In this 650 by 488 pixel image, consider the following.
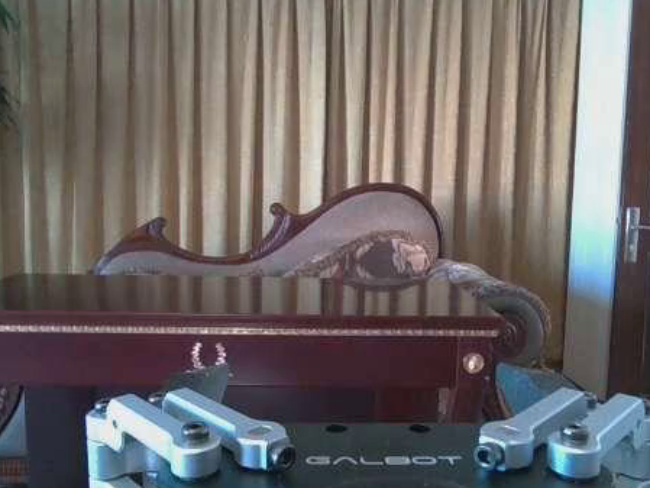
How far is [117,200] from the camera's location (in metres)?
3.238

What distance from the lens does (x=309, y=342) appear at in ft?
3.750

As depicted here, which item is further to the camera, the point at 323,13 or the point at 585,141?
the point at 323,13

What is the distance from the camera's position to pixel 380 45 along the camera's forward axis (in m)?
3.239

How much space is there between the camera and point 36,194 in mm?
3202

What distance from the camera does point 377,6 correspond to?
3215mm

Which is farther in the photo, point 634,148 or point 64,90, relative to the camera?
point 64,90

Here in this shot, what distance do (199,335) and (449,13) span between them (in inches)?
108.84

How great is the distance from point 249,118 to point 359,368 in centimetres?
231.9

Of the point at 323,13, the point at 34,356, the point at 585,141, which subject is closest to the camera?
the point at 34,356

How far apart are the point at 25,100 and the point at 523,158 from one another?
2.854 metres

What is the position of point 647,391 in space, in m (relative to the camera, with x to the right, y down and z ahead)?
(1.396, 0.639, 2.406)

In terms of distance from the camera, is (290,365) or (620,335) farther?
(620,335)

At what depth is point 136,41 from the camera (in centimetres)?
314.7

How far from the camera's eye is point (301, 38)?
10.421 ft

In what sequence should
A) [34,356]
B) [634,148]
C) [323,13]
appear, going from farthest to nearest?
1. [323,13]
2. [634,148]
3. [34,356]

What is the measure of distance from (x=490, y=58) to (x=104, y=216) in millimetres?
2402

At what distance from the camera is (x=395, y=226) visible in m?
2.674

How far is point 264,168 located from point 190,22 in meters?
0.901

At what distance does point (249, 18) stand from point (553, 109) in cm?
183.7

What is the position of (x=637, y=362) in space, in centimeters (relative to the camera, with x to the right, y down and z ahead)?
(138.3, 52.5, 246.4)

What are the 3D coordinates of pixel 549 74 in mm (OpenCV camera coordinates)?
(1324, -1001, 3305)

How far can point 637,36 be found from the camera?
235.2 centimetres
